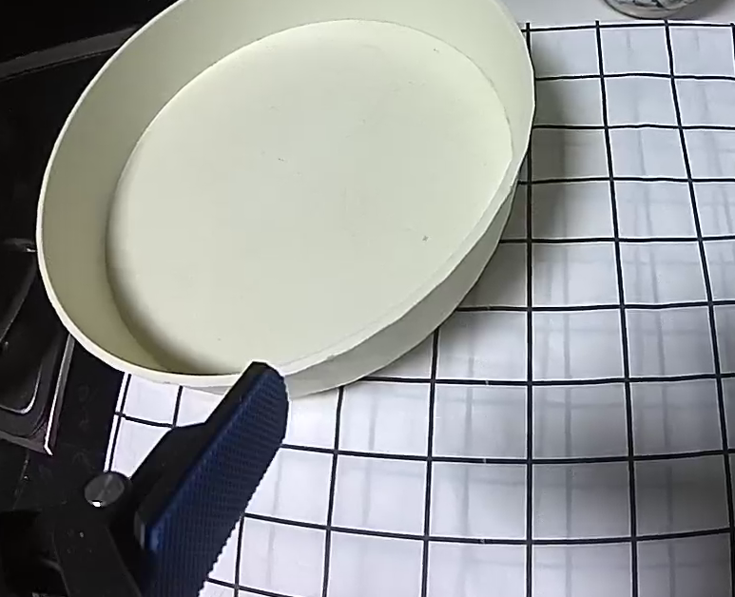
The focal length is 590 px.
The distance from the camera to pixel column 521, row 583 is 9.4in.
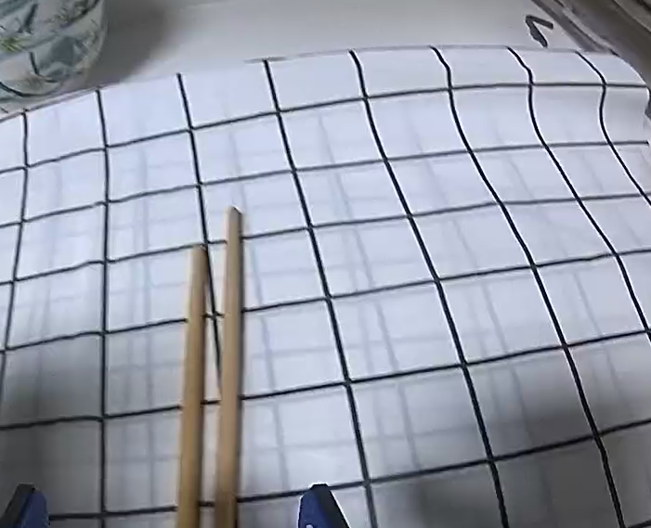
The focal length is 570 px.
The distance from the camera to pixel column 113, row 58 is 14.5in.
